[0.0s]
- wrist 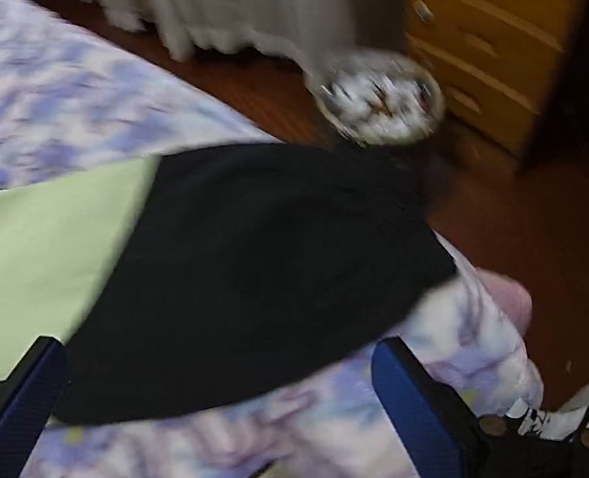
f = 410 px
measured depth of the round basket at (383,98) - 692 mm
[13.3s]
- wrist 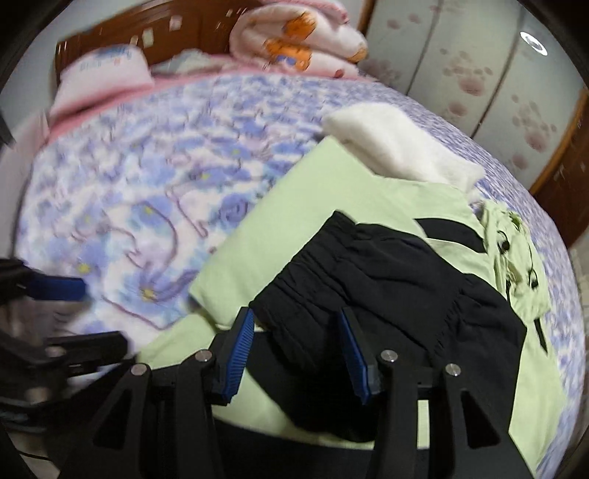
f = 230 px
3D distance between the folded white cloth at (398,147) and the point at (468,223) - 152 mm
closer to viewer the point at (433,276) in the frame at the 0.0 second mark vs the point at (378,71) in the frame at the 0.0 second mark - The point at (433,276) in the frame at the 0.0 second mark
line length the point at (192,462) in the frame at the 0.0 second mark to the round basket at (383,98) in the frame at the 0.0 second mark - 661 mm
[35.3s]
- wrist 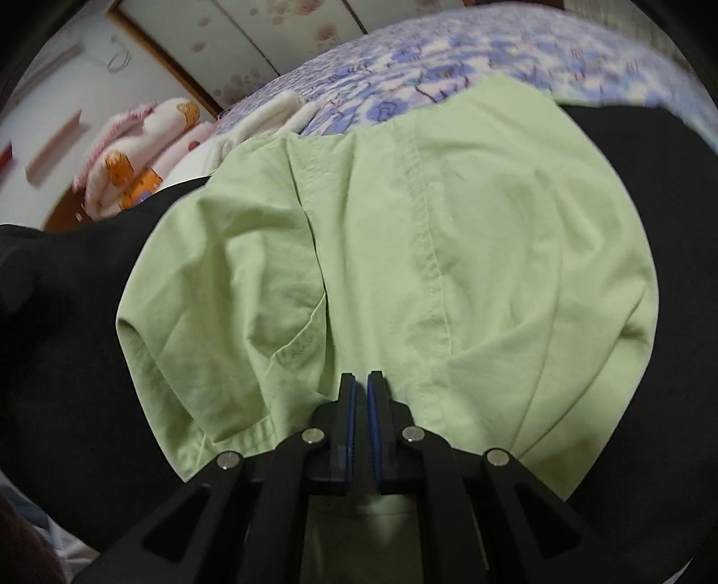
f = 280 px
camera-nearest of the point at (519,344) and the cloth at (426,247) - The point at (519,344)
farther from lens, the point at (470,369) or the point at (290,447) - The point at (470,369)
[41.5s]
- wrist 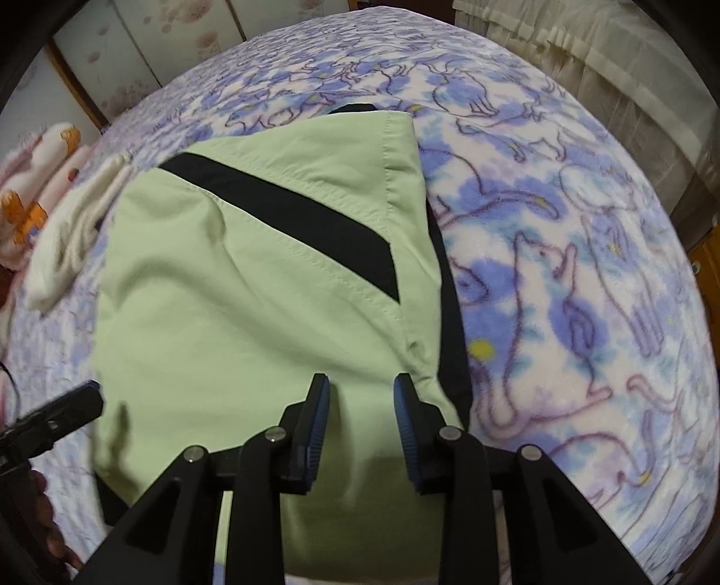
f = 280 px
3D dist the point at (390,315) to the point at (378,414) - 45 mm
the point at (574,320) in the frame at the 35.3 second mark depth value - 93 mm
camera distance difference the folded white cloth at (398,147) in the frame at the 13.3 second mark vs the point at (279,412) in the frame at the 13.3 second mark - 173 mm
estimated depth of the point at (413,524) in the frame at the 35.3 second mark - 81 mm
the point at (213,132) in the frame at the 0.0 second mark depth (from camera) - 306 mm
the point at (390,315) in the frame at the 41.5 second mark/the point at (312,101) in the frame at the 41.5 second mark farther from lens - The point at (312,101) in the frame at the 41.5 second mark
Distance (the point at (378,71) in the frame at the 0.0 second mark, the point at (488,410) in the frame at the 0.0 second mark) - 653 mm
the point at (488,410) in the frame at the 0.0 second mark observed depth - 199 mm
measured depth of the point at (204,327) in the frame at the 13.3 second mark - 141 mm
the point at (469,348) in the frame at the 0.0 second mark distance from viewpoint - 206 mm
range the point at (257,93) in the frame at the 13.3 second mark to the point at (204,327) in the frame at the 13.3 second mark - 536 mm
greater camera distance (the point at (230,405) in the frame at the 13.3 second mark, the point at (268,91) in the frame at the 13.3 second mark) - The point at (268,91) in the frame at the 13.3 second mark
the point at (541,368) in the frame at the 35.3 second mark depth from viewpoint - 93 mm
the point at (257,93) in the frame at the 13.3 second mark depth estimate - 445 mm
